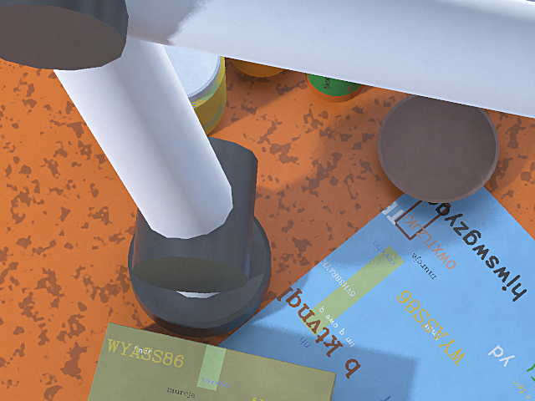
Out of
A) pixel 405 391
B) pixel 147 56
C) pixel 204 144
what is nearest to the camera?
pixel 147 56

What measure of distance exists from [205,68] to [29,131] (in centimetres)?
18.5

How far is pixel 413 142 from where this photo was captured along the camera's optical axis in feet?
5.75

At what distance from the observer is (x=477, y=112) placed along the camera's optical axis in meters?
1.75

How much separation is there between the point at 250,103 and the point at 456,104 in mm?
179

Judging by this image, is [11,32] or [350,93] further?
[350,93]

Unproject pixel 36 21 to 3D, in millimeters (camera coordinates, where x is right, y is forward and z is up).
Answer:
(-130, 1143, 101)

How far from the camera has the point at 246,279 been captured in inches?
61.73

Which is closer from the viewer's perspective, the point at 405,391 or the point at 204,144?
the point at 204,144

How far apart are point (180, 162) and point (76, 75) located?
176 millimetres

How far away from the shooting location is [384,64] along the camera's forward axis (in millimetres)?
1208

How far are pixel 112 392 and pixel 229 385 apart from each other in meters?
0.09

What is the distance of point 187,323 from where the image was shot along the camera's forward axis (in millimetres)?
1668

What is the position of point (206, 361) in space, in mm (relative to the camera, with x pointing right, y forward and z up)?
(-50, 1633, -130)

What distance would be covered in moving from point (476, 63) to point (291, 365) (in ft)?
1.57

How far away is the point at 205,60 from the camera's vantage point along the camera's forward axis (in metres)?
1.68

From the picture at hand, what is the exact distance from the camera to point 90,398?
1.62 m

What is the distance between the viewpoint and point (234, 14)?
1.18 metres

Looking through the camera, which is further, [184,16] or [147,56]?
[147,56]

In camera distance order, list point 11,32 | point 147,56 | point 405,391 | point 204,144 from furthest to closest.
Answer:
point 405,391 → point 204,144 → point 147,56 → point 11,32

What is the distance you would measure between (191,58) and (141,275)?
0.674 ft

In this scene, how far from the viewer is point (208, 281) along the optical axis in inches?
62.17

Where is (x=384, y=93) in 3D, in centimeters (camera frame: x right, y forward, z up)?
(10.3, 177.4, 9.3)
